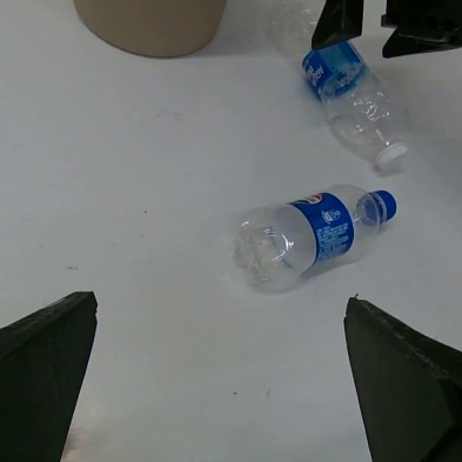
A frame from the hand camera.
Determine whether the blue cap located at column 386, row 203 must move left or right to become horizontally centred in the image. Answer in JSON. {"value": "left"}
On screen, is the blue cap located at column 386, row 203 positioned down or up compared with the bottle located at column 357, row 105? Answer in JSON. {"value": "down"}
Which way should someone move the bottle so it appears centred left-to-right in the photo, with the camera unchanged? Answer in JSON. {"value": "left"}
Hey, if I nudge the gripper 9.6cm forward, are the fingertips going to end up past the blue cap located at column 386, row 203? Answer in JSON. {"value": false}
